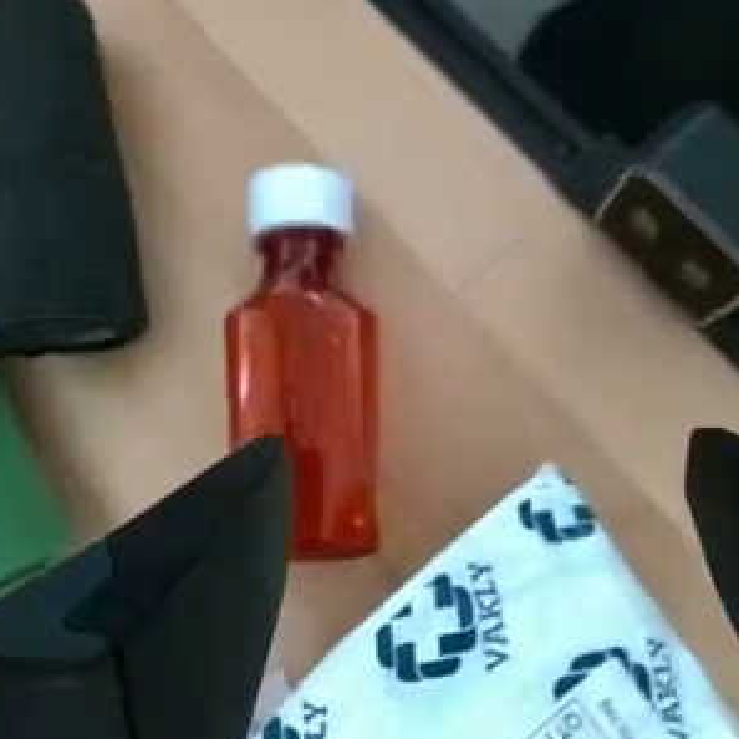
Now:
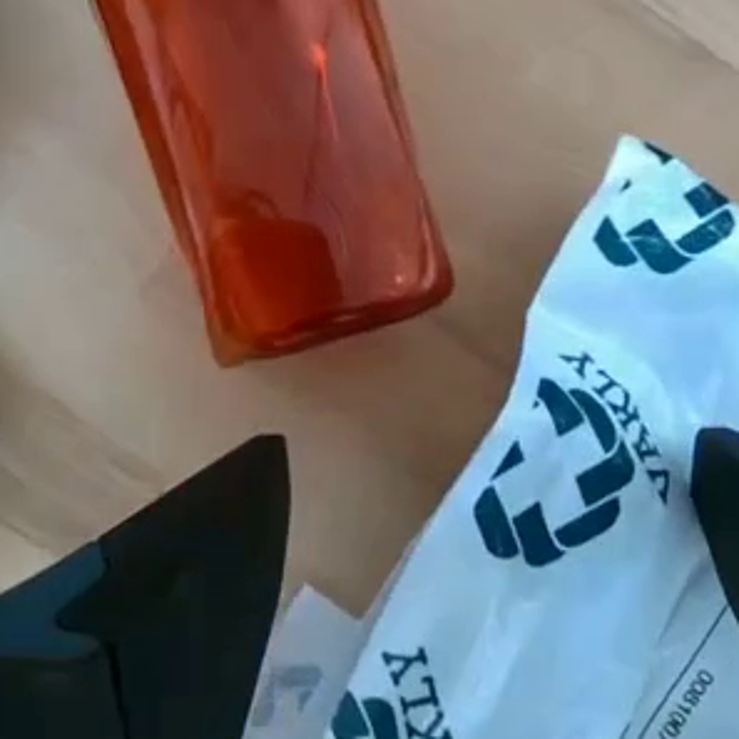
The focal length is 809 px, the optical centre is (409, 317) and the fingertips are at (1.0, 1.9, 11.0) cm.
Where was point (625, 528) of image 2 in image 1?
[461, 679]
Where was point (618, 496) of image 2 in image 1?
[461, 657]
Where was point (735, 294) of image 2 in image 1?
[580, 572]
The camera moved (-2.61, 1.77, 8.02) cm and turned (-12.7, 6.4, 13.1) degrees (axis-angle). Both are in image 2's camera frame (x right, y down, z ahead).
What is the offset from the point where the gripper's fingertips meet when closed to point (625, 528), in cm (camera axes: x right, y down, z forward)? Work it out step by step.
In image 1: (461, 679)
Lens distortion: small
Without the rotation = (461, 679) rotated by (12.7, -6.4, -13.1) degrees = (426, 471)
Parallax in x = 426 − 625 = -199 px
Pixels from centre = 426 − 409 = 17 px
Depth = (focal length × move right − pixels from centre × move ahead) ÷ parallax = (809 × (-2.61) − 17 × 8.02) ÷ (-199) = (-2111.49 − 136.34) ÷ (-199) = -2247.83 ÷ (-199) = 11.3 cm
Right of the camera = (x − centre x) × depth ÷ focal length = (625 − 409) × 11.3 ÷ 809 = 3.0 cm
Down from the camera = (y − centre y) × depth ÷ focal length = (528 − 317) × 11.3 ÷ 809 = 2.9 cm
Offset = (right, down, depth) − fingertips = (3.0, 2.9, 11.3) − (1.0, 1.9, 11.0) = (2.0, 1.0, 0.3) cm
Between the fingers? maybe
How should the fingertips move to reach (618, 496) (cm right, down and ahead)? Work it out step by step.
In image 1: (461, 657)
Lens distortion: small
Without the rotation = (461, 657) rotated by (12.7, -6.4, -13.1) degrees = (422, 452)
Parallax in x = 422 − 618 = -196 px
Pixels from centre = 422 − 409 = 13 px
Depth = (focal length × move right − pixels from centre × move ahead) ÷ parallax = (809 × (-2.61) − 13 × 8.02) ÷ (-196) = (-2111.49 − 104.26) ÷ (-196) = -2215.75 ÷ (-196) = 11.3 cm
Right of the camera = (x − centre x) × depth ÷ focal length = (618 − 409) × 11.3 ÷ 809 = 2.9 cm
Down from the camera = (y − centre y) × depth ÷ focal length = (496 − 317) × 11.3 ÷ 809 = 2.5 cm
Offset = (right, down, depth) − fingertips = (2.9, 2.5, 11.3) − (1.0, 1.9, 11.0) = (1.9, 0.6, 0.3) cm
Between the fingers? yes
